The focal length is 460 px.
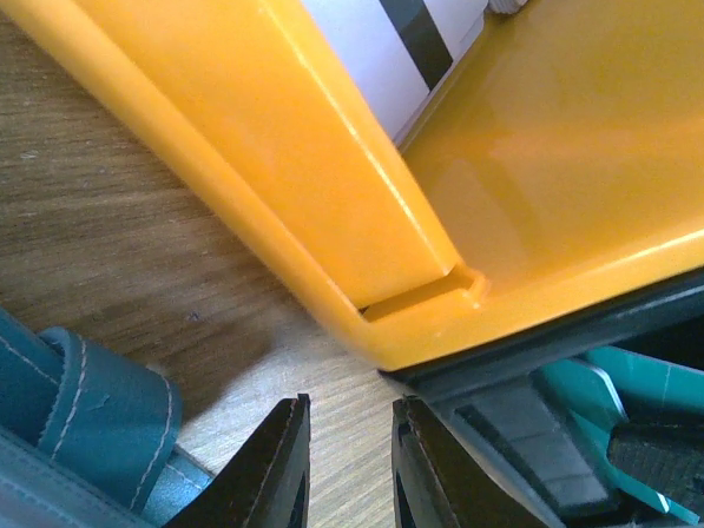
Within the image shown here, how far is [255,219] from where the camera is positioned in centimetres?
6.9

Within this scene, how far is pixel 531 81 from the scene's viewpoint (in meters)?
0.105

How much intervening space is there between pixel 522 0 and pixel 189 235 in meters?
0.109

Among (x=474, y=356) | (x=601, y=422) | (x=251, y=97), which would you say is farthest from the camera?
(x=601, y=422)

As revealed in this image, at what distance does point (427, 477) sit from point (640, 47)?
9.1 centimetres

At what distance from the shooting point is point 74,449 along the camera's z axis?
0.240 feet

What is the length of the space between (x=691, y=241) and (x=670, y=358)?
0.050 meters

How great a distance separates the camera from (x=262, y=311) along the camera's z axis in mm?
108

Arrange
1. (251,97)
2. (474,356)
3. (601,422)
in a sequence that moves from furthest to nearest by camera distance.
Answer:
(601,422) → (474,356) → (251,97)

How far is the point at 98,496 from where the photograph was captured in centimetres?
7.6

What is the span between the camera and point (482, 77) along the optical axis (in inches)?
4.64

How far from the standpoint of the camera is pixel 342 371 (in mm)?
126

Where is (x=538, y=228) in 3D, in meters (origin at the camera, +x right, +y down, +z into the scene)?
(0.032, -0.006, 0.078)

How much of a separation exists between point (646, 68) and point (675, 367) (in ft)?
0.198

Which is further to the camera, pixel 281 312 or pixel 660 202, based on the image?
pixel 281 312

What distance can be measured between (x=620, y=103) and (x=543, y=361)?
0.164 ft

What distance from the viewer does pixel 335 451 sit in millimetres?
128

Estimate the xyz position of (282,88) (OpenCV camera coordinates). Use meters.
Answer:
(-0.009, -0.022, 0.057)

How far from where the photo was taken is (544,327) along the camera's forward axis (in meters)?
0.082

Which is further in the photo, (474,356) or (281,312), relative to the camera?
(281,312)

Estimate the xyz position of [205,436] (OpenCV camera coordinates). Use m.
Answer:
(-0.033, 0.039, 0.103)

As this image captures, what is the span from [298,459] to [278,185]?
5.1 centimetres

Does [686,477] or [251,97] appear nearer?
[251,97]
